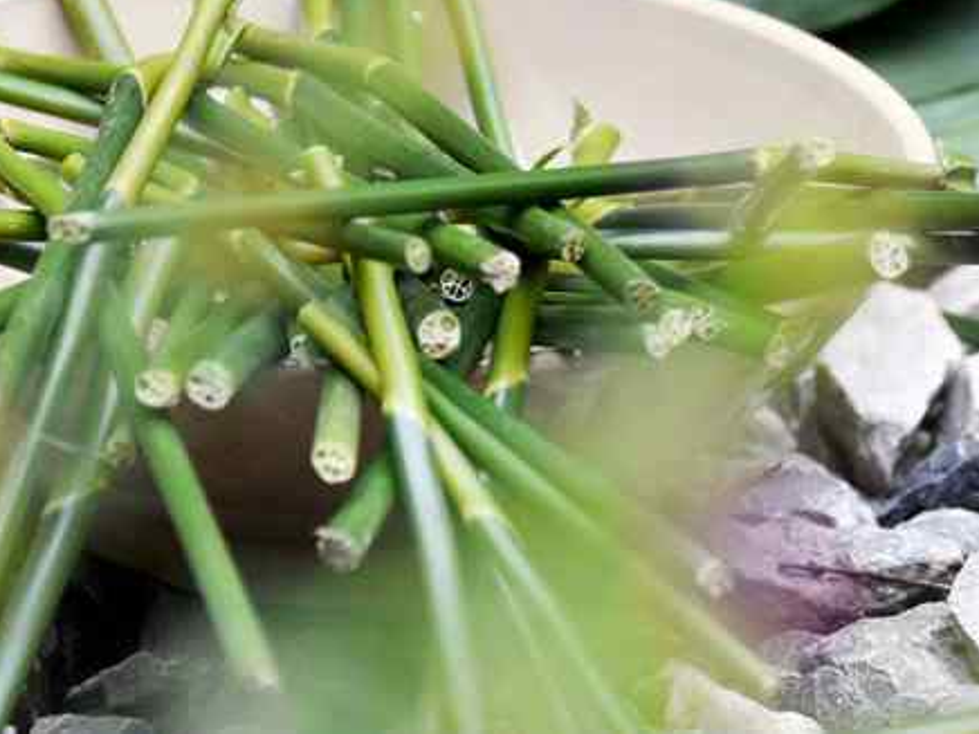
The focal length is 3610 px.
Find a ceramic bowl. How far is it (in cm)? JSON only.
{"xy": [542, 84], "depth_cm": 75.7}
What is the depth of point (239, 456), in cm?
61.3
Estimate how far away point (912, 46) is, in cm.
88.1
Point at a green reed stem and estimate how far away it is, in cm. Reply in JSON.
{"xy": [425, 198], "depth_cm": 59.0}
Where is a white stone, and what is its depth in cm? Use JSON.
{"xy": [883, 380], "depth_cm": 71.5}
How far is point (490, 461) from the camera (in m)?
0.574
